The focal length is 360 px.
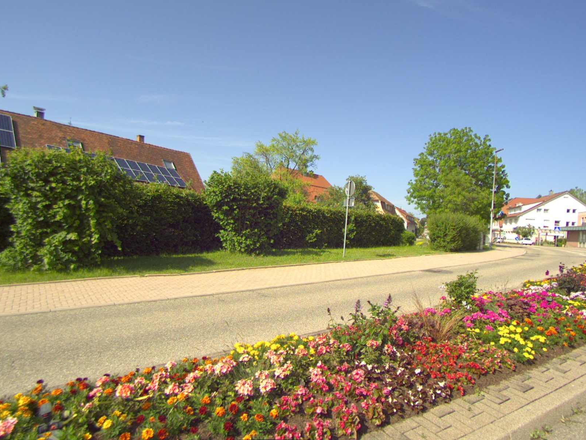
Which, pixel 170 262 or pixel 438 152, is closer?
pixel 170 262

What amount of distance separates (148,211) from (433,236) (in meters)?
16.3

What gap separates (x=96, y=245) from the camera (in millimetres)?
9219

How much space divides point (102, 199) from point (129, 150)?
26.5 meters

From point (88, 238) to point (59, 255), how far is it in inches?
28.5

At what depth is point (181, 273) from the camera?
31.0 ft

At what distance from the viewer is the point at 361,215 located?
22312 millimetres

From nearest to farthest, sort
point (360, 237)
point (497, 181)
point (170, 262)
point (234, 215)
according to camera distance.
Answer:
1. point (170, 262)
2. point (234, 215)
3. point (360, 237)
4. point (497, 181)

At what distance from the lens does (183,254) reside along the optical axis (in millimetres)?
12145

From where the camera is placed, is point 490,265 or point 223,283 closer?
point 223,283

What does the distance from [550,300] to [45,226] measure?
10454mm

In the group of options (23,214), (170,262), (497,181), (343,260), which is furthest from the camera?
(497,181)

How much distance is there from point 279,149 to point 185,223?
3628cm

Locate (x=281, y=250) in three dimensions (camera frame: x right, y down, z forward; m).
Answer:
(-0.48, 1.20, 14.64)

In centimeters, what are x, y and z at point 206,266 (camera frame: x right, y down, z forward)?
(-258, 131, 1056)

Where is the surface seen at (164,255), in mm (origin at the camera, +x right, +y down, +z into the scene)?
(-4268, 1135, 11723)

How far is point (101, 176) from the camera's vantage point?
896 cm

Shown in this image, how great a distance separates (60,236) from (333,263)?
8.32 m

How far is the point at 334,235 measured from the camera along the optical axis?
20.2 meters

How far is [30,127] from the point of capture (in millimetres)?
26625

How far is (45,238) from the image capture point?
8.17m

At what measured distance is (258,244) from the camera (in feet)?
43.9

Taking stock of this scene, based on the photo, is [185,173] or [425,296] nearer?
[425,296]
